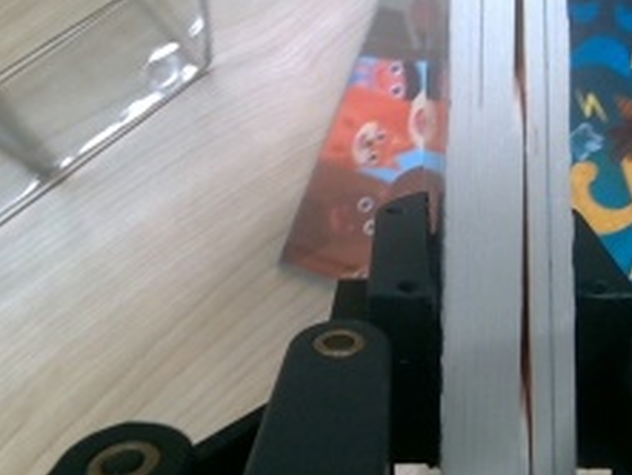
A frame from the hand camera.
### Depth of the surface at x=496, y=347 from the viewer? Roughly is fine.
From where the picture was taken, the surface at x=496, y=347 is about 7 centimetres away.

### What's the range from the camera to the surface at x=52, y=393? Roughly is fine.
The camera depth at the surface at x=52, y=393 is 27 centimetres.

### closest to cam between the surface at x=27, y=399 and the surface at x=490, y=24?
The nearer to the camera, of the surface at x=27, y=399 and the surface at x=490, y=24, is the surface at x=490, y=24.

### Please tell me the depth of the surface at x=527, y=15 as seen from the camera. Roughly is fine.
The surface at x=527, y=15 appears at a camera distance of 8 centimetres.

### The surface at x=38, y=284 is how far from the camera? Roughly is fine.
Looking through the camera, the surface at x=38, y=284 is about 27 centimetres away.

### Work out how far the surface at x=298, y=104 is from the camera's viewpoint. Roughly is fine.
The camera sees the surface at x=298, y=104 at a depth of 29 centimetres.

